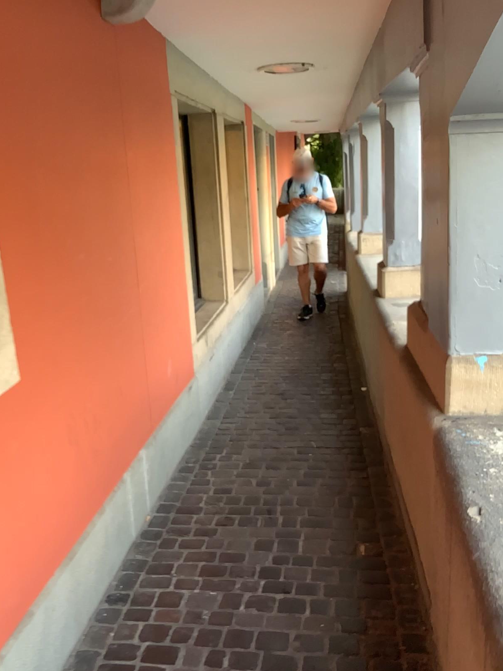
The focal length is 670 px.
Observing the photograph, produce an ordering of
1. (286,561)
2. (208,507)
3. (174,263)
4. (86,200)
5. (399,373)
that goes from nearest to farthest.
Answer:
1. (86,200)
2. (286,561)
3. (399,373)
4. (208,507)
5. (174,263)

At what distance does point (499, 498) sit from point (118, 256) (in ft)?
5.68

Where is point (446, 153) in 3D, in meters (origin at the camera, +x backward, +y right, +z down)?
(-1.93, 0.55, -0.51)

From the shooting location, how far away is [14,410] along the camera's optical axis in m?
1.83

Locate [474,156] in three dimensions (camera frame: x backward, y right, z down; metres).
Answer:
(-1.91, 0.63, -0.50)

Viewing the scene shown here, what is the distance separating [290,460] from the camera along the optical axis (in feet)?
11.3

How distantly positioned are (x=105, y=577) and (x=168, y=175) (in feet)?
6.25

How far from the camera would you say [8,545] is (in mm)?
1760

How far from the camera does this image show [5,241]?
70.9 inches

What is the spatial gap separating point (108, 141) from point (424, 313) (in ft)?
4.39

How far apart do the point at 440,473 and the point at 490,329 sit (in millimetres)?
503

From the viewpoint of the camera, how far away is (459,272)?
1995mm

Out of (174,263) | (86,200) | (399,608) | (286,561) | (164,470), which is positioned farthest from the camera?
(174,263)

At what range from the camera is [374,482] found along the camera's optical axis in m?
3.14

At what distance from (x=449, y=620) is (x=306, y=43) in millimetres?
3309

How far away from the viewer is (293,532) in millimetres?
2740

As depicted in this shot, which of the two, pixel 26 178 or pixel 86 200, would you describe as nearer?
pixel 26 178

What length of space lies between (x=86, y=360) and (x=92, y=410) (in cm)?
19

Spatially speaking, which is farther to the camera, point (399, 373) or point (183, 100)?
point (183, 100)

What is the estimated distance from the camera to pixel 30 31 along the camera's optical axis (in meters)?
1.95

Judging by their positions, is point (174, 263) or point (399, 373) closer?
point (399, 373)

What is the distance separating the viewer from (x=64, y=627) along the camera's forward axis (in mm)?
2049

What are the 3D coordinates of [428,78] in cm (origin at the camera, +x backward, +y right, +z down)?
(-207, 54, -78)
